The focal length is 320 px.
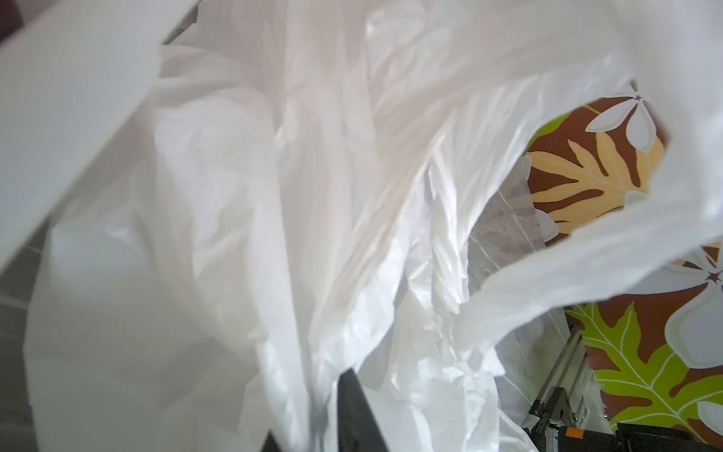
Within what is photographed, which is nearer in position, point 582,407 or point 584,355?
point 582,407

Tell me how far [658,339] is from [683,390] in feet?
0.246

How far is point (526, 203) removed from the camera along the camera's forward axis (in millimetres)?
601

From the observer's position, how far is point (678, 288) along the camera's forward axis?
577 mm

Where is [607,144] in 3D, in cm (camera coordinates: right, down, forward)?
(42.2, -13.5, 60.9)

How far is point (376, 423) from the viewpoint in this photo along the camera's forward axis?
0.076 meters

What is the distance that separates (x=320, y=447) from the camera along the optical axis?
7.7cm

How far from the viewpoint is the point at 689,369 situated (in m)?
0.580

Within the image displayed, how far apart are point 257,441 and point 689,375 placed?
73.8cm

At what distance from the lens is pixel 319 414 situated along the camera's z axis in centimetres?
8.4

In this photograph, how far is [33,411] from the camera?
0.321 ft

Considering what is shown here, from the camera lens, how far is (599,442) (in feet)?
1.272

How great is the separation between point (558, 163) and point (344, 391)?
2.313 feet

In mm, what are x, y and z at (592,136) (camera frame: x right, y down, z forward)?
(406, -152, 621)

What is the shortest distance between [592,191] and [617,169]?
0.049m

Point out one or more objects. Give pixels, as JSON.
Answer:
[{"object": "white film", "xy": [311, 171]}]
